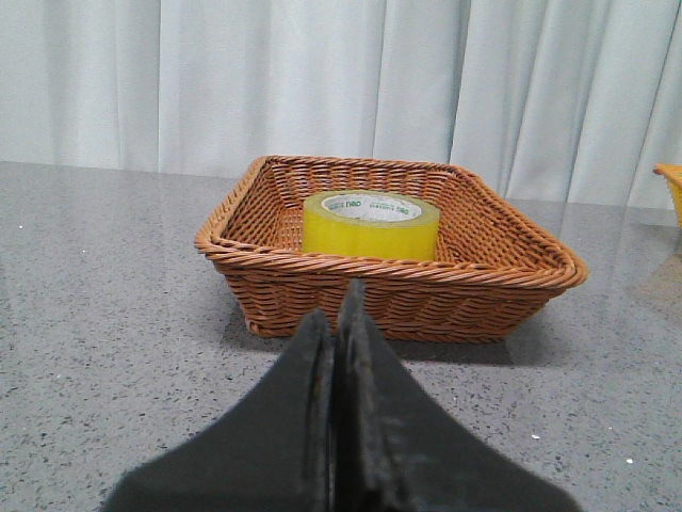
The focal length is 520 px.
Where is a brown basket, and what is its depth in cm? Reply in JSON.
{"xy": [501, 280], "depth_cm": 29.8}
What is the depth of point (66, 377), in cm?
28.7
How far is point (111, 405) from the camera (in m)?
0.266
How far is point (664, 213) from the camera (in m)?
0.779
